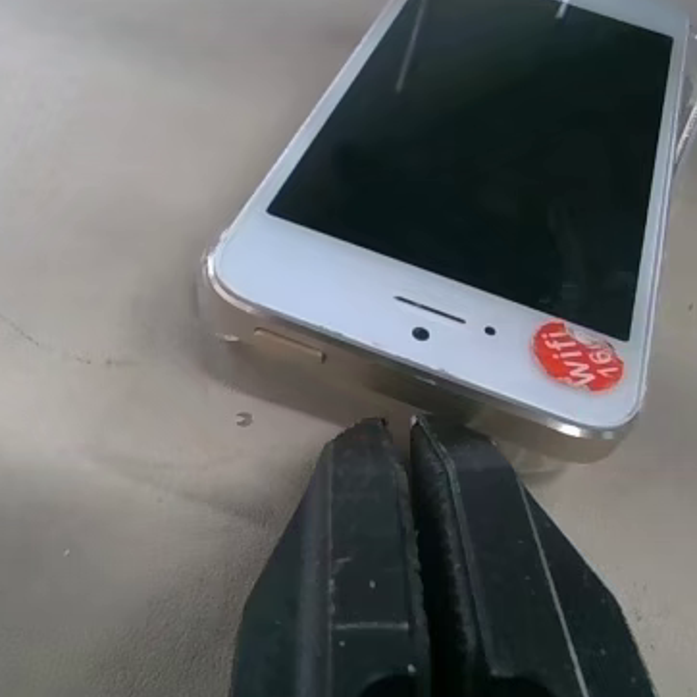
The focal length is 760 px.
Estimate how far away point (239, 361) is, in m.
0.106
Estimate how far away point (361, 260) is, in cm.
10.5
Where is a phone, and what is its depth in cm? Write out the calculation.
Position in the image: (449, 245)
Opposite edges: (306, 121), (661, 249)
Span in the image = sqrt((661 - 306)**2 + (249 - 121)**2) = 377 px
Physical span ~ 5.8 cm
Distance from the camera = focal length * physical span / span in the image = 760 * 5.8 / 377 = 11.7 cm
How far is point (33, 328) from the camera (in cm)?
10.5
